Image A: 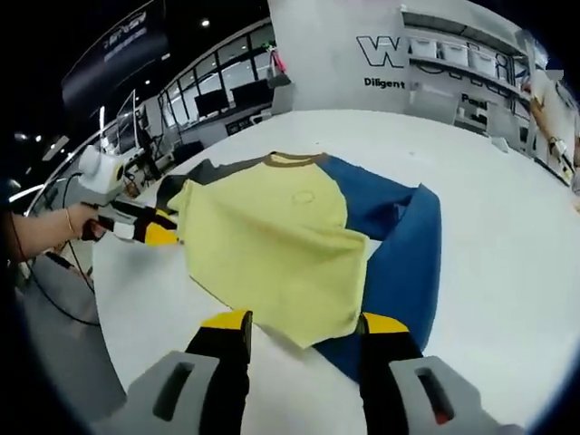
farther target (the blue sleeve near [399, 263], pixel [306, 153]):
pixel [306, 153]
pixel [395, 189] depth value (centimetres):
25.3
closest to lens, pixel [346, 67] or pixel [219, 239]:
pixel [219, 239]
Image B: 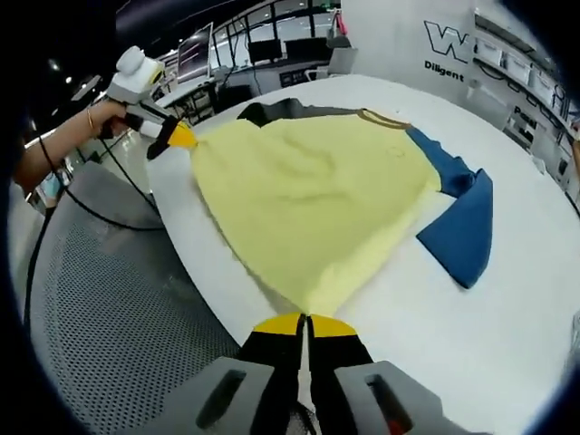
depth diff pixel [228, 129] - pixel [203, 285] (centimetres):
10.0
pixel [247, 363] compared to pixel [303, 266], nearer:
pixel [247, 363]
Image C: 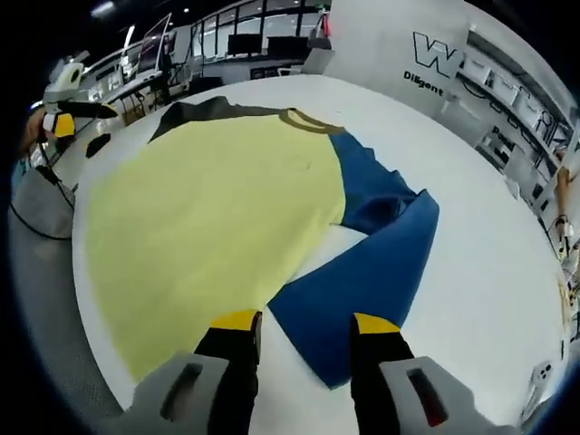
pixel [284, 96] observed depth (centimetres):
44.5
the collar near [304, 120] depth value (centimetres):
32.3
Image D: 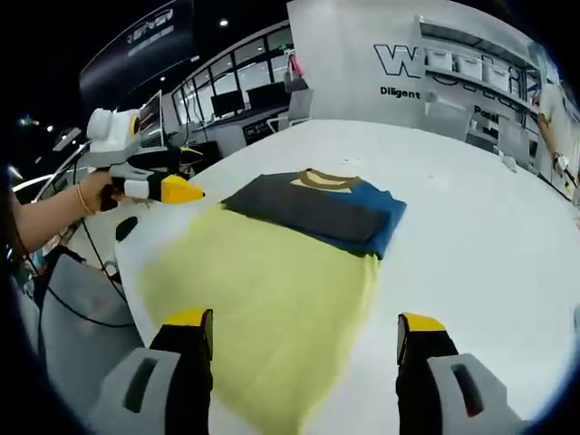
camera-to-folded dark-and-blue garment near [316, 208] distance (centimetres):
32.9
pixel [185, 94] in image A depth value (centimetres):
352.0
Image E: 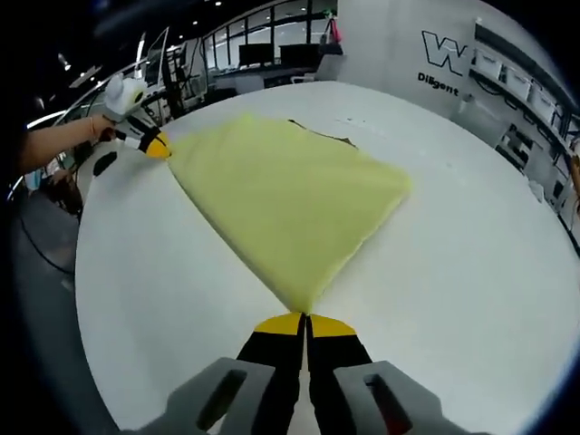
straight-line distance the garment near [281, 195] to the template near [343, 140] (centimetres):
16.1
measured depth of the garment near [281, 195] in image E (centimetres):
18.5
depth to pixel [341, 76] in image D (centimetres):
193.4
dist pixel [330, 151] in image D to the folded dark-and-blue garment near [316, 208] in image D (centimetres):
32.2
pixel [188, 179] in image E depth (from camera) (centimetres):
21.8
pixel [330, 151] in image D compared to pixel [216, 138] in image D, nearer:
pixel [330, 151] in image D
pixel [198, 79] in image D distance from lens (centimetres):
344.8
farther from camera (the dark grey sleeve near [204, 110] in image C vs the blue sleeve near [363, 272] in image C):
dark grey sleeve
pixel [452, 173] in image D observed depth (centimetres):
39.0
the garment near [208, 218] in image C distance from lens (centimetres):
17.2
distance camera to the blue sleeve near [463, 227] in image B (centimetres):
17.7
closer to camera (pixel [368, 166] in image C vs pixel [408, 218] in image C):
pixel [408, 218] in image C
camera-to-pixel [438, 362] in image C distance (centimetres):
10.7
